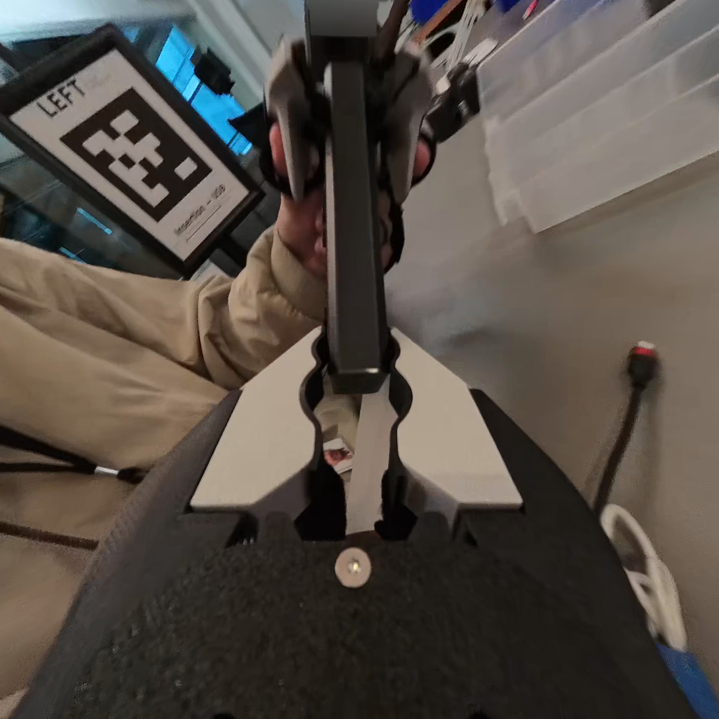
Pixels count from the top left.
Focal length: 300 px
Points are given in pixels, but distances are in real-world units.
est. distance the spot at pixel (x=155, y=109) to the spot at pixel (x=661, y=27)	66.2 centimeters.
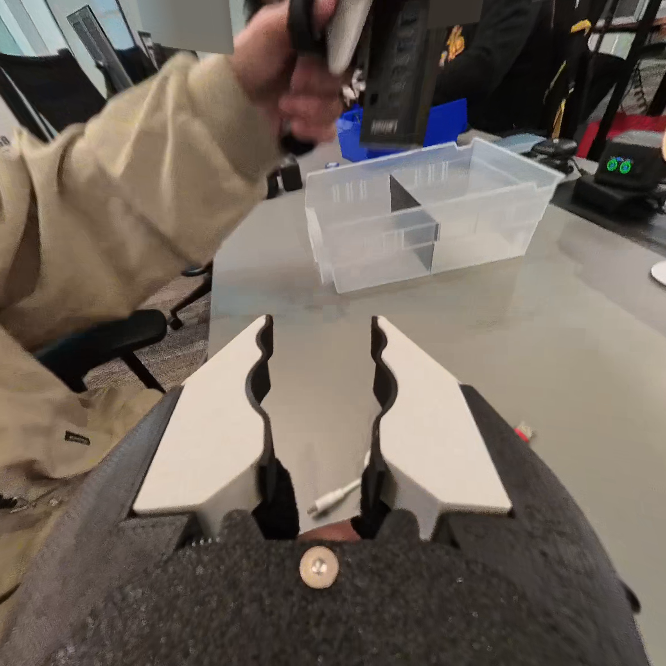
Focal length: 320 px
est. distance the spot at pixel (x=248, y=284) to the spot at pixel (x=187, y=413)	43.9 centimeters.
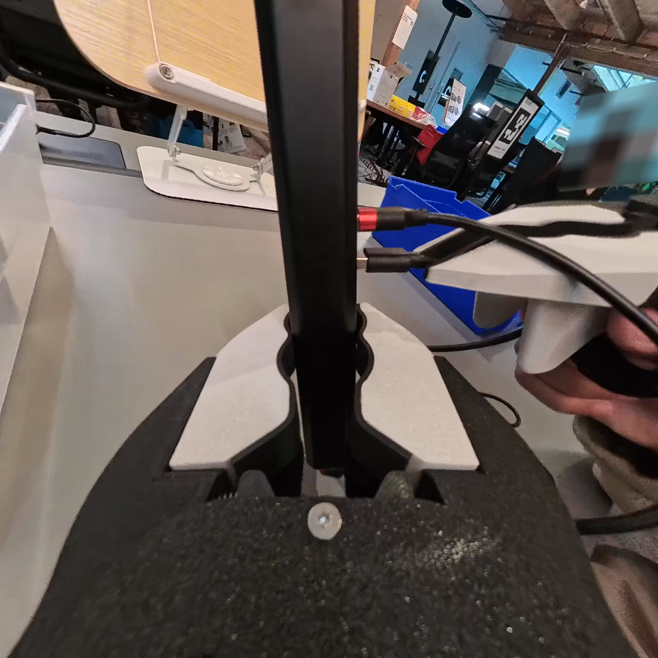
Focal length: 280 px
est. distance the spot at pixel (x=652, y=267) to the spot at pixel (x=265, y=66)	11.9 centimeters.
